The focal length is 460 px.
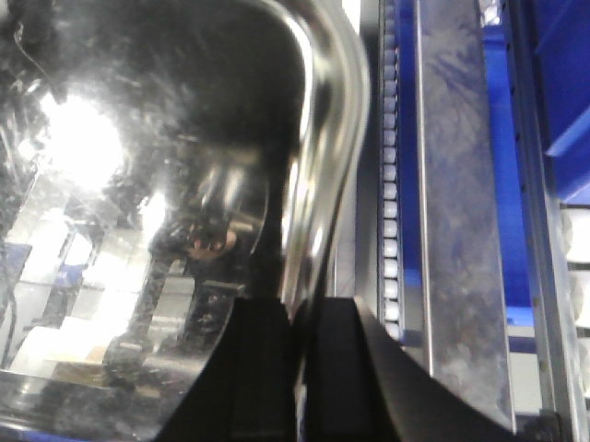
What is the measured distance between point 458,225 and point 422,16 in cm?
13.7

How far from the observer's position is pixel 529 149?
0.986 ft

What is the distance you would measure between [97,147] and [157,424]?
15.5 cm

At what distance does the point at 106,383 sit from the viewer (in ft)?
0.843

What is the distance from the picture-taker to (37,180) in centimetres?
24.5

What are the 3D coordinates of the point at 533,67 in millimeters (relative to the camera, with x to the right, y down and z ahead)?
(164, -95, 316)

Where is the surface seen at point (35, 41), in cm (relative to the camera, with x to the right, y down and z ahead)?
(-11.6, -7.4, 20.7)

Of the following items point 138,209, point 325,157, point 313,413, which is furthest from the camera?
point 138,209

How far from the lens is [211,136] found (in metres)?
0.214

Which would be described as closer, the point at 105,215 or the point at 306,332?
the point at 306,332

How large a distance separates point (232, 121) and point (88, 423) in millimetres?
182

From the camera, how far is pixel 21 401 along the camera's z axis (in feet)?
0.846

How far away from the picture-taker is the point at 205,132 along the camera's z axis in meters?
0.214

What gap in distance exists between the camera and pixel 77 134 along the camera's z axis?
0.231 meters

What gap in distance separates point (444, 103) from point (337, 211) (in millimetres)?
175

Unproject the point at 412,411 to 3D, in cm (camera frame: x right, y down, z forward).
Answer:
(1.8, 3.1, 6.8)

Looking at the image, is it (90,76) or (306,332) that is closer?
(306,332)

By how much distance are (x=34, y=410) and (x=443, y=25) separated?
1.080 feet

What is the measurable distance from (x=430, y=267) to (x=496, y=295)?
34 millimetres

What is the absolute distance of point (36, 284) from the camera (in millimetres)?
256

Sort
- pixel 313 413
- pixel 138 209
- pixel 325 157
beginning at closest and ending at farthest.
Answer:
pixel 313 413, pixel 325 157, pixel 138 209

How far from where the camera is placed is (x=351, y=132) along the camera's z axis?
15.5 centimetres
